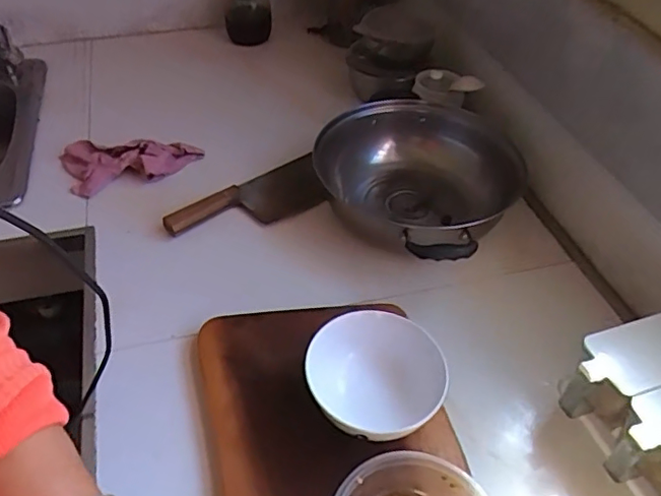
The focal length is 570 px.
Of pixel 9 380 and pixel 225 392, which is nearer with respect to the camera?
pixel 9 380

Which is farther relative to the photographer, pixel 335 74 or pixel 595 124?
pixel 335 74

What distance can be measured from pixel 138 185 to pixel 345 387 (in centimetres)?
46.1

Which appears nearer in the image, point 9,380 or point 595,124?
point 9,380

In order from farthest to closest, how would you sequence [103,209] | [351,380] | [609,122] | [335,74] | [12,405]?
[335,74], [103,209], [609,122], [351,380], [12,405]

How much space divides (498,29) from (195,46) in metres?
0.58

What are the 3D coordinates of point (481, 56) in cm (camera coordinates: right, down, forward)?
(22.8, -29.0, 88.4)

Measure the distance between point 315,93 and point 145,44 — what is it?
1.262 ft

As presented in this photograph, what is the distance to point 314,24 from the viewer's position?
4.112ft

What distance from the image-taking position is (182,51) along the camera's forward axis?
1.15 meters

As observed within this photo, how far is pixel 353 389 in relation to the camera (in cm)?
55.5

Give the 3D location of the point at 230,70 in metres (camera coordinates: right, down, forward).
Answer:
(-0.201, -0.358, 1.150)

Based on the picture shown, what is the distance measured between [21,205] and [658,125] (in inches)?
31.85

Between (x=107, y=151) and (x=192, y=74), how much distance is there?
1.200ft

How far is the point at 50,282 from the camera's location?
0.92 m

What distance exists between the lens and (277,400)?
1.843 feet

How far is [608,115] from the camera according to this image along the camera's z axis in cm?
69.9

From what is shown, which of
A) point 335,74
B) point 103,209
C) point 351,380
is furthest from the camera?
point 335,74

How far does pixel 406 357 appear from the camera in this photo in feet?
1.88

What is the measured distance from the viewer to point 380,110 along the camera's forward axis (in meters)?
0.87

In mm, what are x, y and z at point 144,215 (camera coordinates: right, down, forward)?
(-258, -44, 785)

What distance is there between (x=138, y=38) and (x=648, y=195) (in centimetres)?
96.2

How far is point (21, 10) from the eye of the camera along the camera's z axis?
3.707 feet
